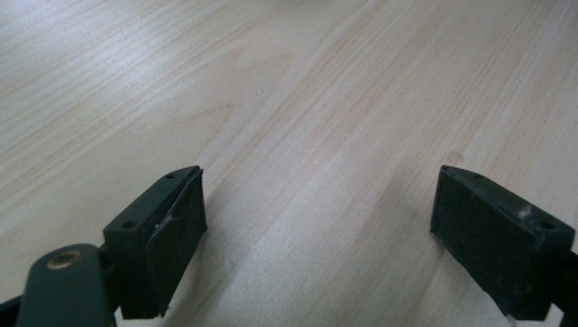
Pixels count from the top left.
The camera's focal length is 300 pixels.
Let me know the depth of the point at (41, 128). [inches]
About 4.9 inches.

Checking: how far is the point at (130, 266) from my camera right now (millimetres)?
About 61 millimetres.

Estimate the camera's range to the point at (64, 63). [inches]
About 5.6 inches.

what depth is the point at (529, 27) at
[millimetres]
About 156 millimetres.

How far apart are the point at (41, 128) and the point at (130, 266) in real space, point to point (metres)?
About 0.103 metres.

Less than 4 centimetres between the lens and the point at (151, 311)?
Nope.

